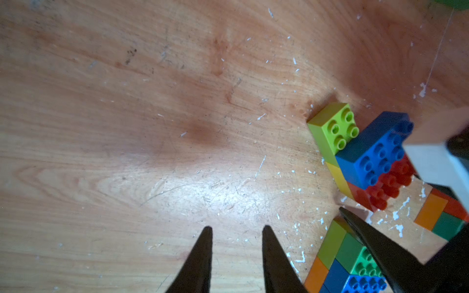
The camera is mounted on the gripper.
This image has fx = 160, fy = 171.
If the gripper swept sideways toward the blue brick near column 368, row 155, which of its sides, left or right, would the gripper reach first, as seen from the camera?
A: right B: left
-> B: left
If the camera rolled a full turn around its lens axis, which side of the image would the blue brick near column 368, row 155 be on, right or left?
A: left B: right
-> B: right
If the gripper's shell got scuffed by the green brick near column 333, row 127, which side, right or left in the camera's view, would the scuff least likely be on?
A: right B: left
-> B: left
